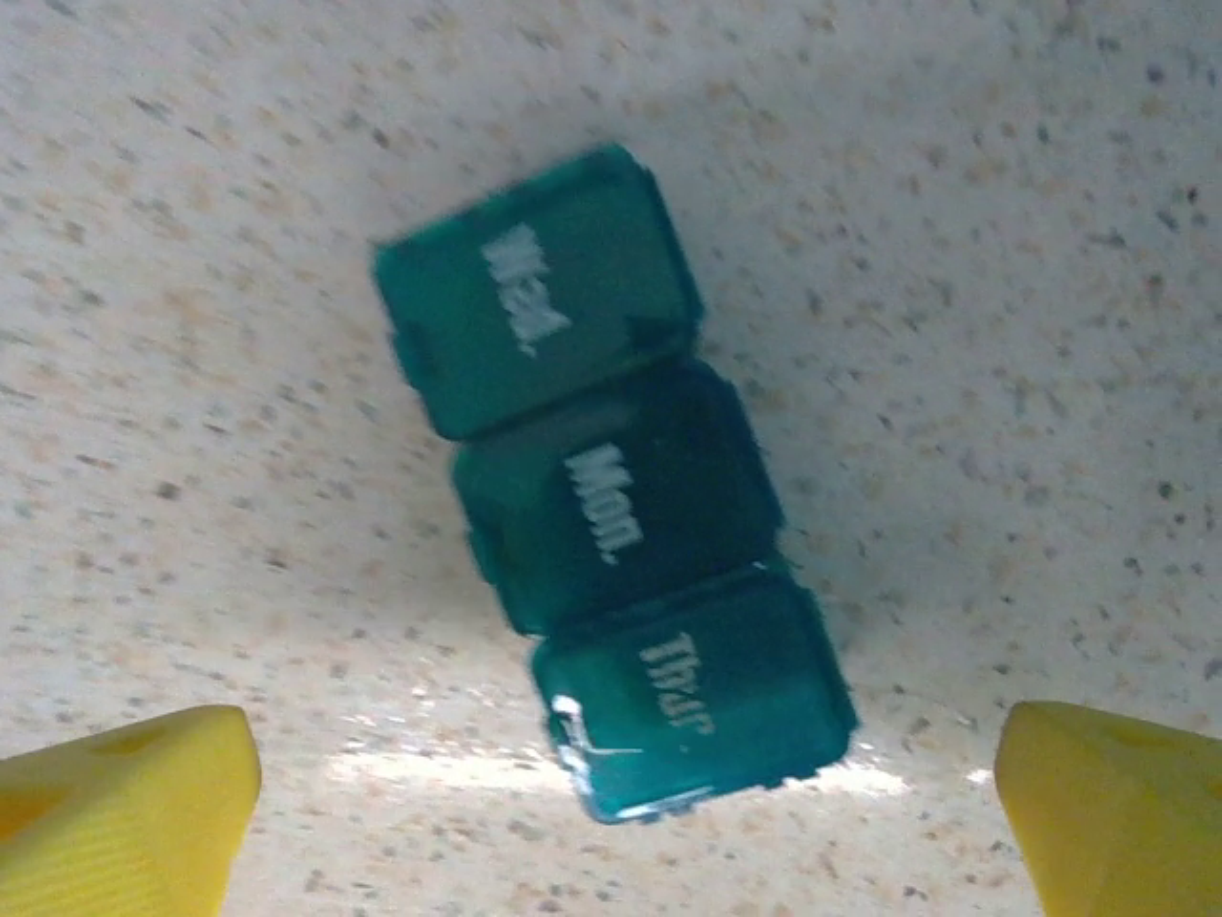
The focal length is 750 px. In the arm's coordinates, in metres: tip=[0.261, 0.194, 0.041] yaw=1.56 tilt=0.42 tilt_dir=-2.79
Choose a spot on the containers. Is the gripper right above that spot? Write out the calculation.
Containers: pixel (615, 488)
Going straight down, the gripper lands at: (635, 714)
Error right in the image ≈ -0.002 m
Error up in the image ≈ 0.032 m
Image right, in the arm's axes = (cos(yaw), sin(yaw)) = (cos(1.56), sin(1.56)) = (0.011, 1.000)
Image up, in the arm's axes = (-sin(yaw), cos(yaw)) = (-1.000, 0.011)
Move = error right × image right + error up × image up = -0.002 × (0.011, 1.000) + 0.032 × (-1.000, 0.011) = (-0.032, -0.002) m
New position = tip + move = (0.261, 0.194) + (-0.032, -0.002) = (0.229, 0.192) m
Length of the move = √((-0.032)² + (-0.002)²) = 0.032 m
Lined up (within 0.02 m)? 0.032 ≥ 0.02, so no
